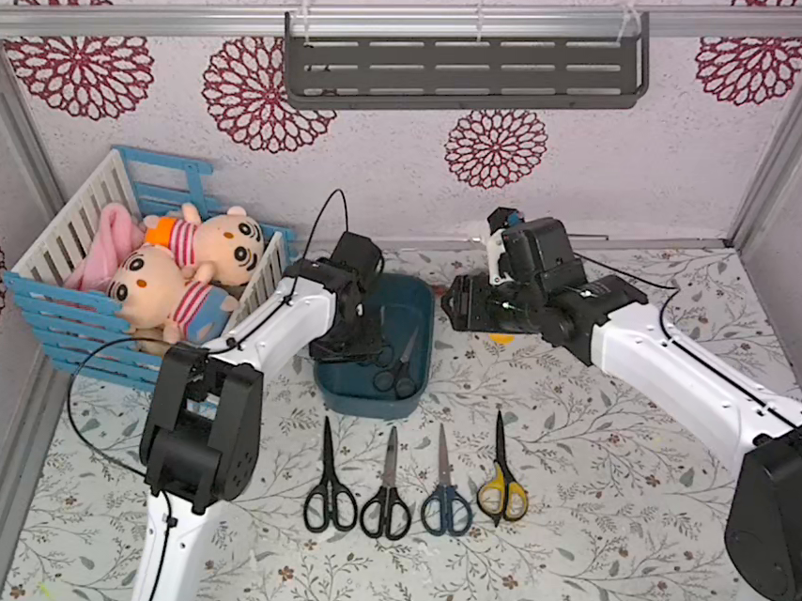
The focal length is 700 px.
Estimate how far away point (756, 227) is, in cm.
122.6
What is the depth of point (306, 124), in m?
1.114
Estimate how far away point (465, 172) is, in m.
1.201
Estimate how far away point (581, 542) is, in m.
0.902
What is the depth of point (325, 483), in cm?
95.2
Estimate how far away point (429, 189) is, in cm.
122.0
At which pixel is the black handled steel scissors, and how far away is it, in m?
(387, 512), 0.923 m
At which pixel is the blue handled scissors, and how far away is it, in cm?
(447, 508), 92.8 cm
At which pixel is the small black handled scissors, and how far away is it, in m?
(404, 386), 1.048 m
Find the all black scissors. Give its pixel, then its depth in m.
(330, 502), 0.930 m
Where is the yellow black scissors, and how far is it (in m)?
(501, 496), 0.935 m
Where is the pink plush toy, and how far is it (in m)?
(121, 237), 1.059 m
